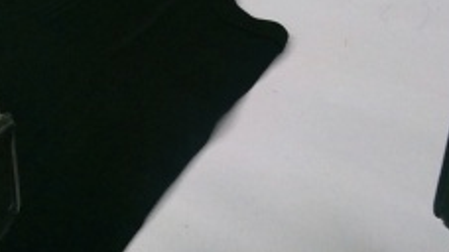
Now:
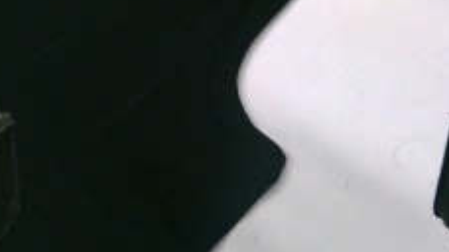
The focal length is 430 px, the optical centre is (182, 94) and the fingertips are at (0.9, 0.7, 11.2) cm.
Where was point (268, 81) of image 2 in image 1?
out of view
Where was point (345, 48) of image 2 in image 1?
out of view
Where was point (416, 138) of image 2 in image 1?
[396, 5]
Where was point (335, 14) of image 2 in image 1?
out of view
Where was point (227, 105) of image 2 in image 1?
[227, 11]
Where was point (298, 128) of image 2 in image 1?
[293, 15]
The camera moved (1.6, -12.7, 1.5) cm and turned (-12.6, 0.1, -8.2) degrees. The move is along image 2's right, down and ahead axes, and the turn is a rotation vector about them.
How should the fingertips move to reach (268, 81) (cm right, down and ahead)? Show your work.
In image 1: out of view, so can't triangulate
Estimated depth ≈ 28.9 cm
Right of the camera = (x - centre x) * depth / focal length = (268 - 182) * 28.9 / 430 = 5.8 cm
Down from the camera = (y - centre y) * depth / focal length = (81 - 94) * 28.9 / 430 = -0.9 cm
Offset = (right, down, depth) - fingertips = (5.8, -0.9, 28.9) - (0.9, 0.7, 11.2) = (4.9, -1.6, 17.7) cm
Would the fingertips close on that exact spot? no
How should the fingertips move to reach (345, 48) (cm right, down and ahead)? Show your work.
In image 1: out of view, so can't triangulate
Estimated depth ≈ 29.9 cm
Right of the camera = (x - centre x) * depth / focal length = (345 - 182) * 29.9 / 430 = 11.3 cm
Down from the camera = (y - centre y) * depth / focal length = (48 - 94) * 29.9 / 430 = -3.2 cm
Offset = (right, down, depth) - fingertips = (11.3, -3.2, 29.9) - (0.9, 0.7, 11.2) = (10.4, -3.9, 18.7) cm
Would the fingertips close on that exact spot? no
